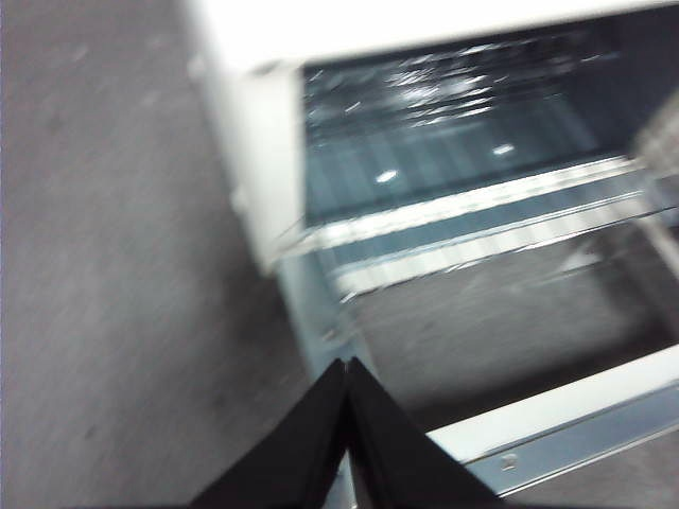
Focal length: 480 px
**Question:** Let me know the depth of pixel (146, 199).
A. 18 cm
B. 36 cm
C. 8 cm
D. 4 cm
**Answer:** B

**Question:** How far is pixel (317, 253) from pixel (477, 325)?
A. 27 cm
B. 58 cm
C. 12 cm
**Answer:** C

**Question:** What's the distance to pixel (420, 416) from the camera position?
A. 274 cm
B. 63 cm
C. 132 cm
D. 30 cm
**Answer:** D

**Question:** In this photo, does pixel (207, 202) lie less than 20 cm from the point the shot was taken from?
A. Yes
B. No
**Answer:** B

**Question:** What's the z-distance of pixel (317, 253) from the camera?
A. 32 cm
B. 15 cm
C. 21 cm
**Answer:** A

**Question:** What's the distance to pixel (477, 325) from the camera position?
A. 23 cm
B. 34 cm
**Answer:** B

